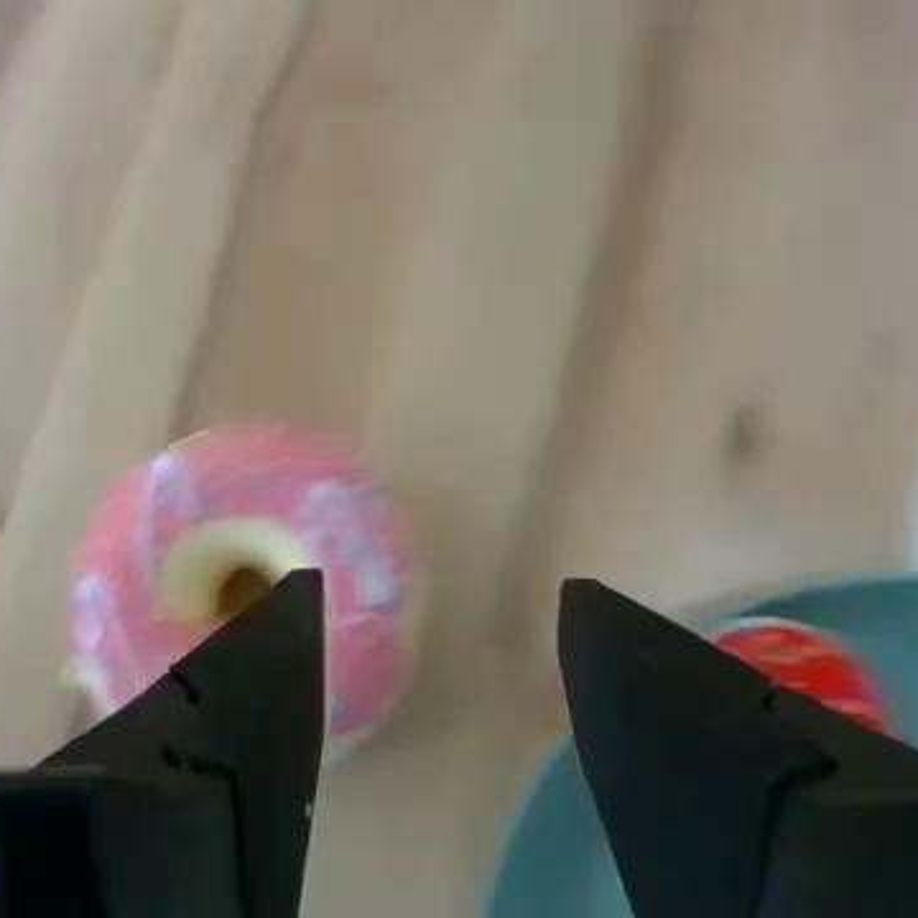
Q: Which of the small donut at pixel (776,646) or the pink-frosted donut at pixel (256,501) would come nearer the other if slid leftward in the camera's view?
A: the small donut
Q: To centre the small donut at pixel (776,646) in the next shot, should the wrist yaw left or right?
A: right
